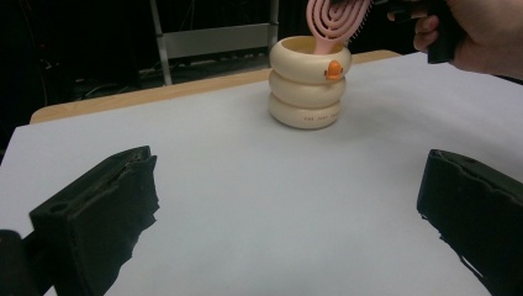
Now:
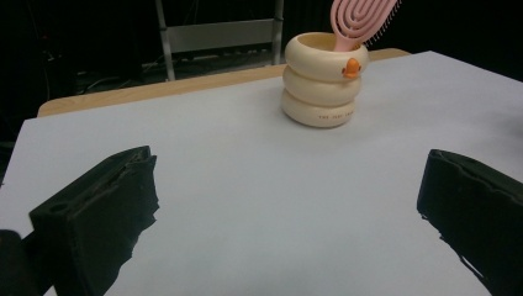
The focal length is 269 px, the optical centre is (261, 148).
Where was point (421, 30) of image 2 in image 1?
[412, 31]
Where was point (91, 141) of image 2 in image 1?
[82, 146]
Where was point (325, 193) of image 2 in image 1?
[308, 192]
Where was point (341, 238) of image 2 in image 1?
[322, 236]
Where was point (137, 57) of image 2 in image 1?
[134, 63]
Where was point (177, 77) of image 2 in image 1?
[173, 82]
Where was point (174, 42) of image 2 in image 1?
[171, 48]
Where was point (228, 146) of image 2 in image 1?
[216, 148]
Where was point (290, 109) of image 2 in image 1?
[277, 111]
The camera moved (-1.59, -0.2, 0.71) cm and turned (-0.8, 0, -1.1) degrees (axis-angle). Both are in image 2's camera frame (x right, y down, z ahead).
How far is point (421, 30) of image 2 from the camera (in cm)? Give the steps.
Match in image 1: (412, 31)
Lens distortion: small
Corrected for the turn = (412, 31) rotated by (0.8, 0, 1.1) degrees = (415, 29)
Disparity in x = 415 − 421 = -6 px, too small to triangulate
Depth by eye ≈ 96.1 cm
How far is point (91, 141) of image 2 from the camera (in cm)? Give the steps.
Match in image 1: (82, 146)
Lens distortion: small
Corrected for the turn = (82, 146) rotated by (0.8, 0, 1.1) degrees = (82, 139)
Disparity in x = 82 − 91 = -9 px, too small to triangulate
Depth by eye ≈ 31.3 cm
